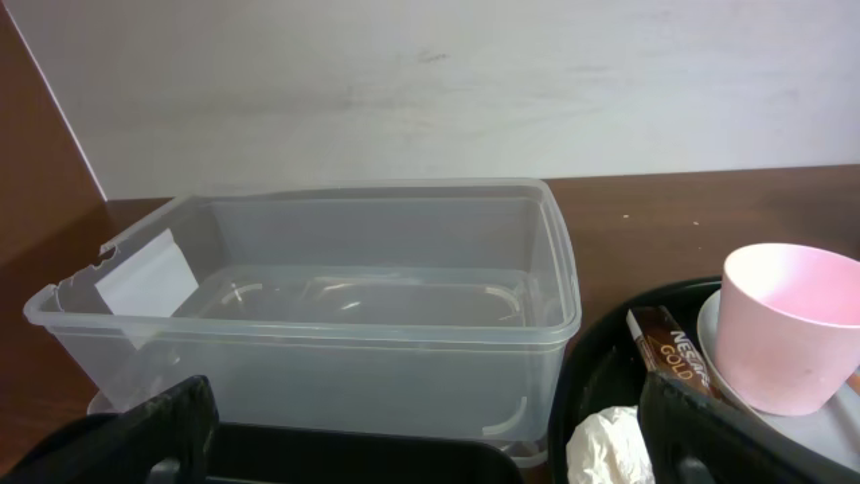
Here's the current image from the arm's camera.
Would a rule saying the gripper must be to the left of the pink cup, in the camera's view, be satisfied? yes
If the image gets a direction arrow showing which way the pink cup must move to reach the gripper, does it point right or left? left
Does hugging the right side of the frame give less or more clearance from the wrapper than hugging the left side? less
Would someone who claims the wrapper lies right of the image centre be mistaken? no
